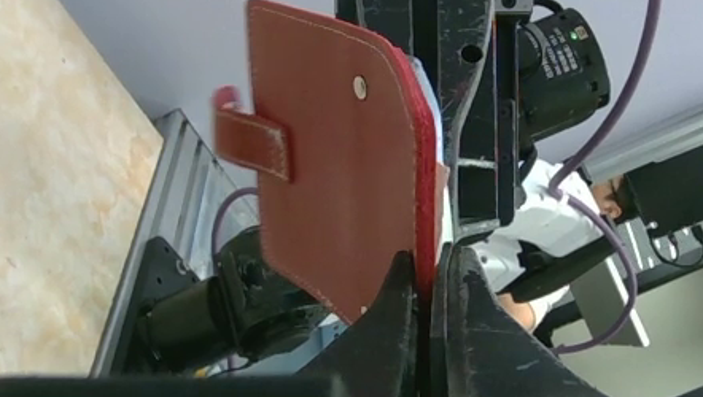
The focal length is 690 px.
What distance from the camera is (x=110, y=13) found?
0.72 meters

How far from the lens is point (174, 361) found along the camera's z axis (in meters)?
0.53

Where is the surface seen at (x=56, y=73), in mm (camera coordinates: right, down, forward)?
(-240, -103, 594)

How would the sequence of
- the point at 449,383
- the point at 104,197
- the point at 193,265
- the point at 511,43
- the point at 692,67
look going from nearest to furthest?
the point at 449,383 < the point at 511,43 < the point at 104,197 < the point at 193,265 < the point at 692,67

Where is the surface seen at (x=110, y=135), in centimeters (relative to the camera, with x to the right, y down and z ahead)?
(-20.9, -5.6, 63.4)

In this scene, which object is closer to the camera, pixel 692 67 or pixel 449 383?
pixel 449 383

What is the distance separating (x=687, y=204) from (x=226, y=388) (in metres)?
1.04

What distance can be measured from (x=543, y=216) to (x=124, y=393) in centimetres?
48.9

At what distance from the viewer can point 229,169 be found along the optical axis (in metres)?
0.84

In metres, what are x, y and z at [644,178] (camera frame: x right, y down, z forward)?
(0.435, -0.029, 0.973)

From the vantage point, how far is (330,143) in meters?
0.16

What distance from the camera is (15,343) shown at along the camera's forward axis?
43.0 cm

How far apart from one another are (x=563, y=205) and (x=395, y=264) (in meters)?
0.41

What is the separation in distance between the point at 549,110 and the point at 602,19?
1.561 ft

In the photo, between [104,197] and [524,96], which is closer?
[524,96]

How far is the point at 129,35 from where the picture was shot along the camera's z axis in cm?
73.5

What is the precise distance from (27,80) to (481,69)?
43.1 centimetres

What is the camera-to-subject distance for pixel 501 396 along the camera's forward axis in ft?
0.26

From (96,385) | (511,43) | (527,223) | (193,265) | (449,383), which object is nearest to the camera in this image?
(96,385)

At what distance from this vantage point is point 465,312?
10.9 centimetres

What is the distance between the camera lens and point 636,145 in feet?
2.75

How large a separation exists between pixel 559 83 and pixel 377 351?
0.27 meters

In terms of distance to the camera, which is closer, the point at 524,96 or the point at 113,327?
the point at 524,96
